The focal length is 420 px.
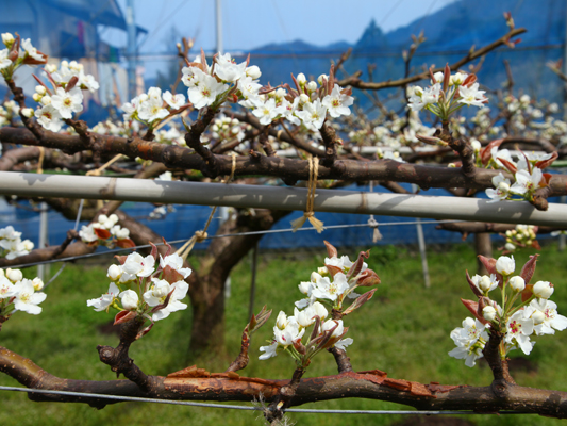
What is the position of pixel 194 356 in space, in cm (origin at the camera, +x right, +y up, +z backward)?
(-62, -100, -294)

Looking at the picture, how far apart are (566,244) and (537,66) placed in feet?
7.58

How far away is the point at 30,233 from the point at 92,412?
3301mm

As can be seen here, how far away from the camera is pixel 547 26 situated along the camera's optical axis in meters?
5.48

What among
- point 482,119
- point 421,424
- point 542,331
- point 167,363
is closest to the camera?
point 542,331

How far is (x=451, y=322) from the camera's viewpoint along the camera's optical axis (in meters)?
3.53

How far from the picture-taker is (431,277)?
15.1ft

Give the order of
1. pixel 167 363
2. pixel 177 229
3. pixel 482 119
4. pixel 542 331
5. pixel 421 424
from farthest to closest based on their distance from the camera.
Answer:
pixel 177 229
pixel 482 119
pixel 167 363
pixel 421 424
pixel 542 331

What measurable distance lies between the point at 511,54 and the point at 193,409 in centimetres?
556

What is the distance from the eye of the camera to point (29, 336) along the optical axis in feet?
11.3

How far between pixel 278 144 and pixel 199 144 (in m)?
2.29

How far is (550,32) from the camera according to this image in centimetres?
548

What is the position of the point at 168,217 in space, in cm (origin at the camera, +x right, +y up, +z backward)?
(-142, -6, -523)

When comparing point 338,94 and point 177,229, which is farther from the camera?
point 177,229

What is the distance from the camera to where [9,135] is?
0.89 m

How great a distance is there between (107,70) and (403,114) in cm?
413

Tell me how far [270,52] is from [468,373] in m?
4.22

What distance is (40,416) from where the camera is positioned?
249 cm

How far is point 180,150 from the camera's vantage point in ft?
2.53

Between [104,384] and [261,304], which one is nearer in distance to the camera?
[104,384]

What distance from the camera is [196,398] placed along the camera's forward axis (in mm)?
650

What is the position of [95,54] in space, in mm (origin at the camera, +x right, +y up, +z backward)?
(-2193, 1840, -4902)

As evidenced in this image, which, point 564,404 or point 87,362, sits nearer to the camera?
point 564,404
